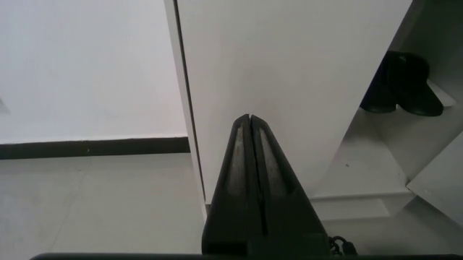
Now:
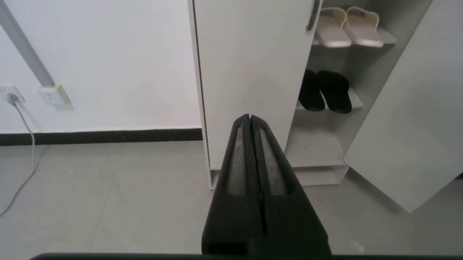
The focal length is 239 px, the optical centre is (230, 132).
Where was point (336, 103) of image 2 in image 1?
[412, 101]
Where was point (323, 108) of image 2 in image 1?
[393, 109]
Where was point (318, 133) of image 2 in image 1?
[362, 145]
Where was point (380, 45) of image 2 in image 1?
out of view
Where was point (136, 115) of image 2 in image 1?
[100, 120]
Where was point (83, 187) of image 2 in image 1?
[21, 224]
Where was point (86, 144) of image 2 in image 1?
[37, 159]
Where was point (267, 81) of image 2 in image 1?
[310, 53]
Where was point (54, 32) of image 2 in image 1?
out of view
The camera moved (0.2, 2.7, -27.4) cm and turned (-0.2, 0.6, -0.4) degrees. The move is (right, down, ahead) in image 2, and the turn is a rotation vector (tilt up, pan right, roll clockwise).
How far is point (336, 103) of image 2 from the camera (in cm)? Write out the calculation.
Match in image 1: (412, 101)
Lens distortion: small
Without the rotation = (412, 101) rotated by (0.2, -0.6, 0.4) degrees = (408, 102)
Disparity in x = 408 - 336 = 72 px
Pixels from centre = 408 - 230 = 178 px
Depth = (focal length × move right - pixels from centre × move ahead) / disparity = (239 × 0.2 - 178 × (-27.4)) / 72 = (47.8 - (-4877.2)) / 72 = 4925 / 72 = 68.4 cm
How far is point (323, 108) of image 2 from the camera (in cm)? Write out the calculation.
Match in image 1: (393, 109)
Lens distortion: small
Without the rotation = (393, 109) rotated by (0.2, -0.6, 0.4) degrees = (390, 109)
Disparity in x = 390 - 323 = 67 px
Pixels from centre = 390 - 230 = 160 px
Depth = (focal length × move right - pixels from centre × move ahead) / disparity = (239 × 0.2 - 160 × (-27.4)) / 67 = (47.8 - (-4384)) / 67 = 4431.8 / 67 = 66.1 cm
